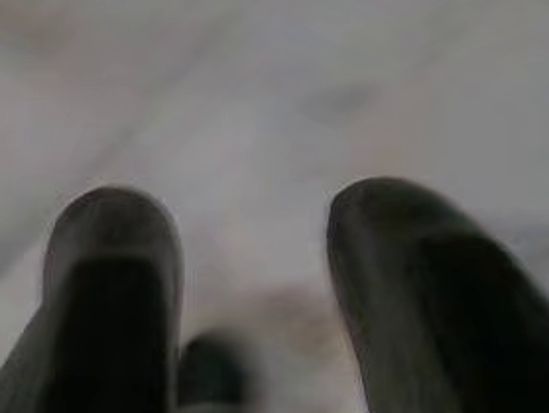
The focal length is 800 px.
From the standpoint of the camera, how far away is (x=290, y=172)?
0.63 metres

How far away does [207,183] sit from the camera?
62.5 centimetres

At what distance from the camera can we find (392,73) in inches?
25.40

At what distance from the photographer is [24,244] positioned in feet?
2.02

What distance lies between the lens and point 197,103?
62.9 centimetres

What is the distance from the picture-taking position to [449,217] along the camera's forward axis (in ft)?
0.30

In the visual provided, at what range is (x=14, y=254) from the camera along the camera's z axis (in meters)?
0.61

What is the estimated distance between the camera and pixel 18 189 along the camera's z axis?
0.62 m

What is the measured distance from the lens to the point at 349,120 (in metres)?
0.64
